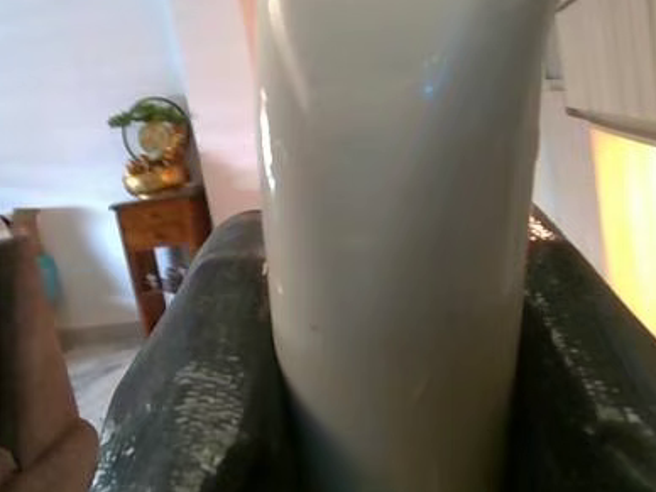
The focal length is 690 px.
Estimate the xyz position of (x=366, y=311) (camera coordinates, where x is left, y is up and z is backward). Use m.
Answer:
(-0.003, -0.005, -0.055)

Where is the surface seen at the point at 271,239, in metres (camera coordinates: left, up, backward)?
(0.005, 0.001, -0.058)

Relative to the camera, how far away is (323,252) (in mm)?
55

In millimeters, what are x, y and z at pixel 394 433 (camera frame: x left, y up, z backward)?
(-5, -16, -58)

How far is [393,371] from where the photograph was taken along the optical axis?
0.184 feet

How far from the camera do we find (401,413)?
0.188 feet

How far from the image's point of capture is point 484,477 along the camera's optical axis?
62 millimetres

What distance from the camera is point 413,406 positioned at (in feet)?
0.187

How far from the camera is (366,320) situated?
5.5cm

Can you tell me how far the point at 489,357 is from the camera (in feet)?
0.191

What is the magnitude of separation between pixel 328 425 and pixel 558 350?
2.1 centimetres

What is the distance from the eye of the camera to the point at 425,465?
59 mm

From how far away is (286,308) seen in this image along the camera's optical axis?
0.058 meters
